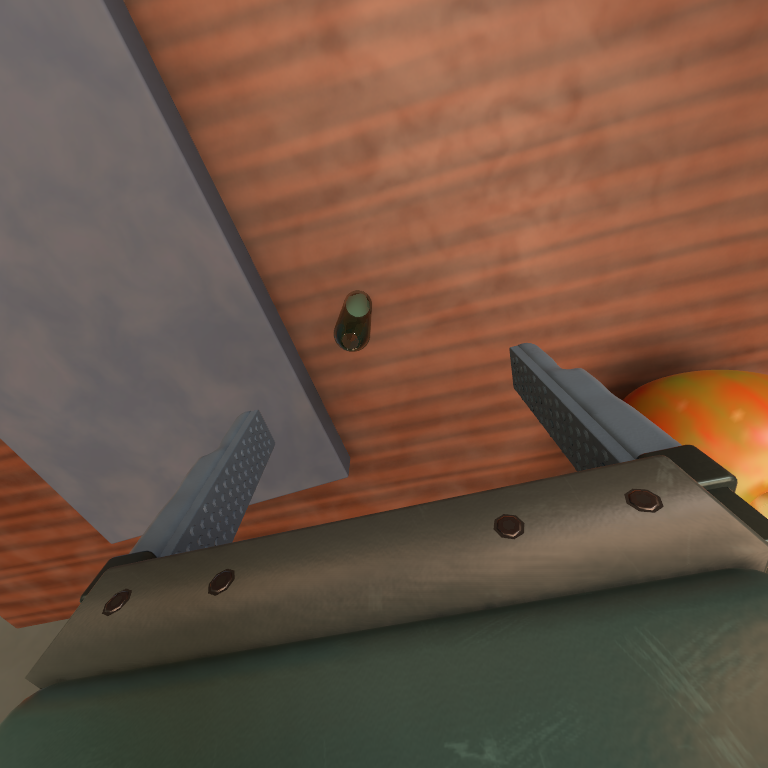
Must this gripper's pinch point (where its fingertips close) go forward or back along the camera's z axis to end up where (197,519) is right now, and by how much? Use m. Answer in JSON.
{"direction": "back", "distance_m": 0.052}

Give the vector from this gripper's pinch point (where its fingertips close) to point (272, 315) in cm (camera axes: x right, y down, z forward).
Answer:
(-8.4, -5.8, 10.6)

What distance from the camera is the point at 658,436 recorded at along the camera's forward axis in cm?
8.0

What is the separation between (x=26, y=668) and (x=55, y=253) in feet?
7.46

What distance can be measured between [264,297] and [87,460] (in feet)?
0.72

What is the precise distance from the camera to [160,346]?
25.5 cm

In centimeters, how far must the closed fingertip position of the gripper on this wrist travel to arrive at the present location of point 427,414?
17.2

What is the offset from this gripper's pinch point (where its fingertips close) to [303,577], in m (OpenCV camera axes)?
(-0.014, 0.026, -0.095)

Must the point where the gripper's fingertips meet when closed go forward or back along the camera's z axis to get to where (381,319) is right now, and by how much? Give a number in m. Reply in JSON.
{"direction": "forward", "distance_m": 0.124}

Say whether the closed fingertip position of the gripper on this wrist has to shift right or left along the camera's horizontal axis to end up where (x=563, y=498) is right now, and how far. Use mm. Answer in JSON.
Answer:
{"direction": "right", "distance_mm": 30}

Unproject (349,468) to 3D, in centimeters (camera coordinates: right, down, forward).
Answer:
(-3.5, 8.5, 34.6)

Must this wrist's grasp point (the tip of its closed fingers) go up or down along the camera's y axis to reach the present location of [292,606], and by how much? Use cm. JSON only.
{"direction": "down", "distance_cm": 2.8}

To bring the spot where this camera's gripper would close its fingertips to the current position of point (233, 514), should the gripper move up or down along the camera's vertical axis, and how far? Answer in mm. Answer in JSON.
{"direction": "down", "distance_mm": 38}

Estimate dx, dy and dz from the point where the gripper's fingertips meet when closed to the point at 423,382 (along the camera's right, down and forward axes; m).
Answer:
(0.034, -0.008, 0.151)

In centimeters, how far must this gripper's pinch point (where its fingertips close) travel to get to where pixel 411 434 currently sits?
18.2

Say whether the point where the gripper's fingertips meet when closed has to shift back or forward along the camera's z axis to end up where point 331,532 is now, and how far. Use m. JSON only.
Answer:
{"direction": "back", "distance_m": 0.089}

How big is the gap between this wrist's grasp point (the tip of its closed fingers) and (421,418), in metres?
0.17

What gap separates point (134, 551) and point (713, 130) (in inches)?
14.72

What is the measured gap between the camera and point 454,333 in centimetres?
28.3

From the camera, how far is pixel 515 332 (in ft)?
0.93
